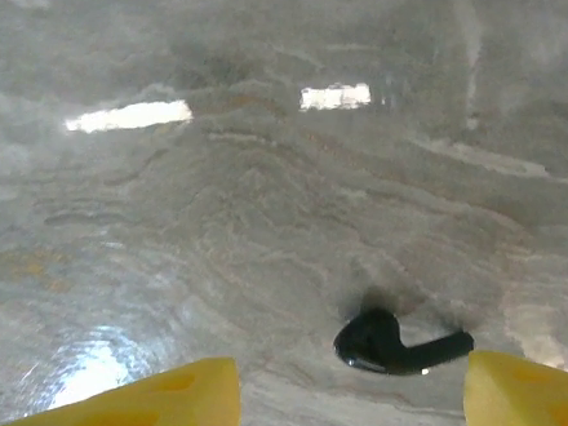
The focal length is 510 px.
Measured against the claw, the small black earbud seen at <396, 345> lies right.
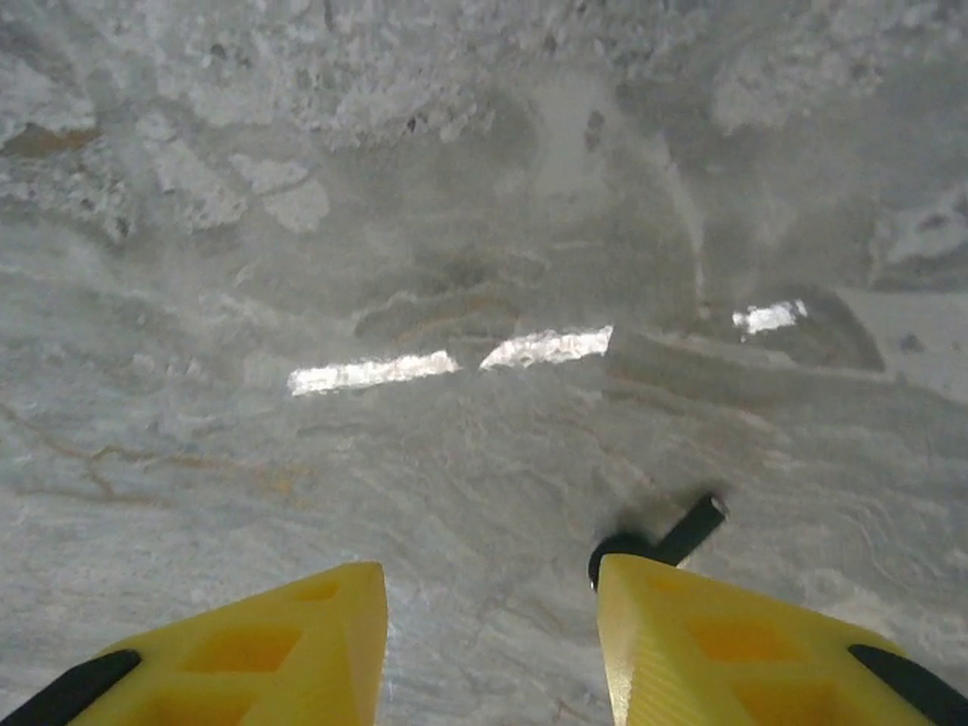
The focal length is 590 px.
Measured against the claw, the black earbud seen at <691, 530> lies right.
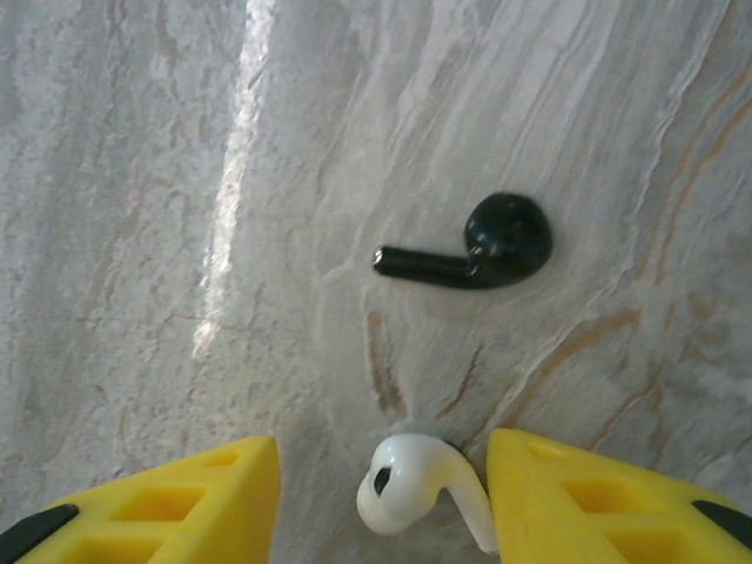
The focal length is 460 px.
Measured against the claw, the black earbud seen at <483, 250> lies right.
